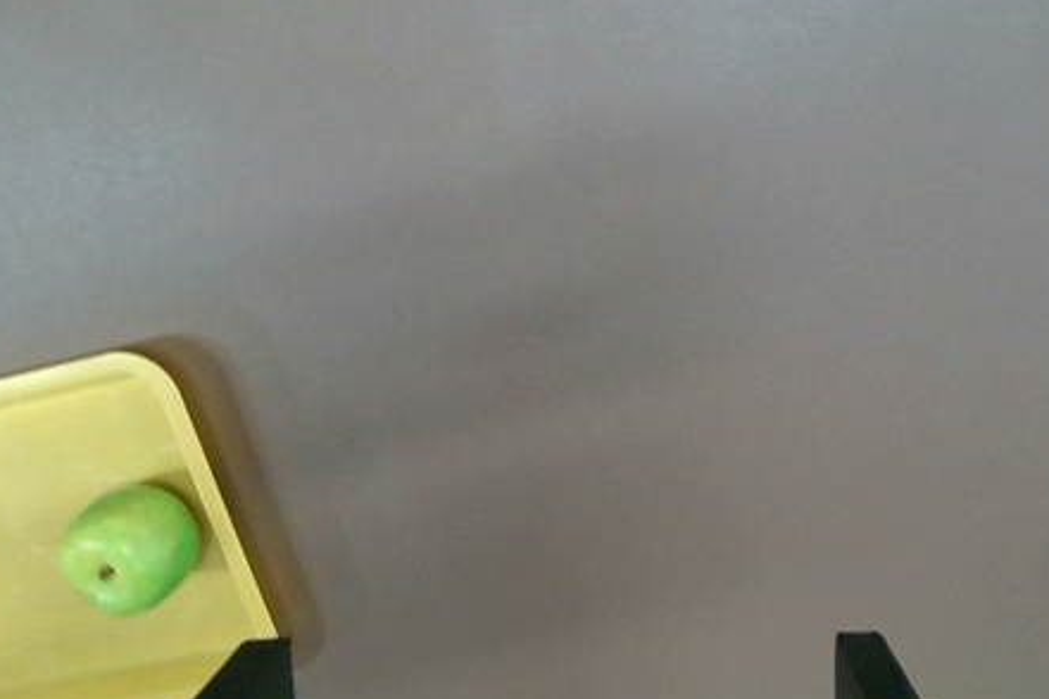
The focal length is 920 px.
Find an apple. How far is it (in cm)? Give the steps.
Location: (132, 550)
Edges: (90, 506), (172, 588)
Size in pixels = √((172 - 90)² + (588 - 506)²) = 116 px
Actual size ≈ 7.5 cm
Distance from the camera = focal length × actual size / size in pixels = 920 × 7.5 / 116 = 59.5 cm
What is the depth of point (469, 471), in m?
0.627
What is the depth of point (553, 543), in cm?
64.0
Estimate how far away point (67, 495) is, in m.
0.643
